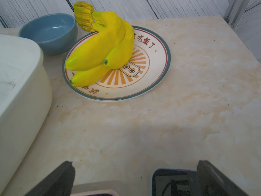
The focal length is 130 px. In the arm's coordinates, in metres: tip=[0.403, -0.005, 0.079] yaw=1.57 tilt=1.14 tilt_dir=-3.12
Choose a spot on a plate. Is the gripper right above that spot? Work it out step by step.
Plate: at (160, 70)
Going straight down, the gripper lands at: (139, 175)
Gap right in the picture ≈ 0.037 m
Gap up in the picture ≈ 0.143 m
Picture right, in the arm's axes = (cos(yaw), sin(yaw)) = (cos(1.57), sin(1.57)) = (0.001, 1.000)
Picture up, in the arm's axes = (-sin(yaw), cos(yaw)) = (-1.000, 0.001)
Move = gap right × picture right + gap up × picture up = 0.037 × (0.001, 1.000) + 0.143 × (-1.000, 0.001) = (-0.143, 0.037) m
Target = tip + move = (0.403, -0.005) + (-0.143, 0.037) = (0.260, 0.032) m
Distance to move = √((-0.143)² + 0.037²) = 0.148 m
Lined up (within 0.02 m)? 0.148 ≥ 0.02, so no
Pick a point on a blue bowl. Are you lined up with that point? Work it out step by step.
Blue bowl: at (49, 32)
Going straight down, the gripper lands at: (139, 175)
Gap right in the picture ≈ -0.220 m
Gap up in the picture ≈ 0.278 m
Picture right, in the arm's axes = (cos(yaw), sin(yaw)) = (cos(1.57), sin(1.57)) = (0.001, 1.000)
Picture up, in the arm's axes = (-sin(yaw), cos(yaw)) = (-1.000, 0.001)
Move = gap right × picture right + gap up × picture up = -0.220 × (0.001, 1.000) + 0.278 × (-1.000, 0.001) = (-0.278, -0.220) m
Target = tip + move = (0.403, -0.005) + (-0.278, -0.220) = (0.125, -0.225) m
Distance to move = √((-0.278)² + (-0.220)²) = 0.355 m
Lined up (within 0.02 m)? 0.355 ≥ 0.02, so no
